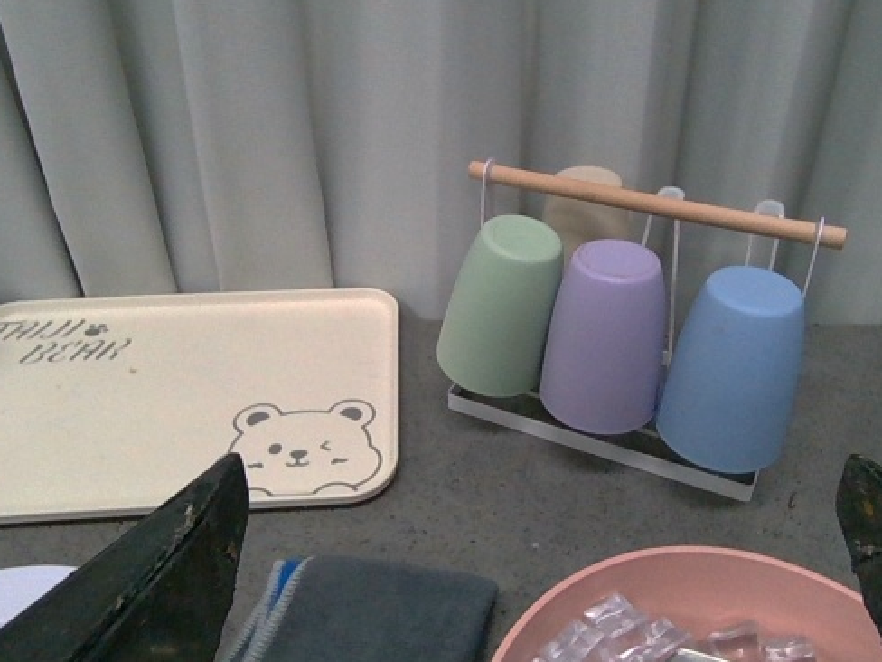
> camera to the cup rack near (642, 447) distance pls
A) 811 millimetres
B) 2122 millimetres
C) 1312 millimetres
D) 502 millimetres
D) 502 millimetres
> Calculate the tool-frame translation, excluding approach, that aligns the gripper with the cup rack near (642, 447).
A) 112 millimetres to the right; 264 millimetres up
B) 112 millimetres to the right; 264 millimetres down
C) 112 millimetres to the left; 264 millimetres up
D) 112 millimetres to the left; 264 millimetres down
B) 112 millimetres to the right; 264 millimetres down
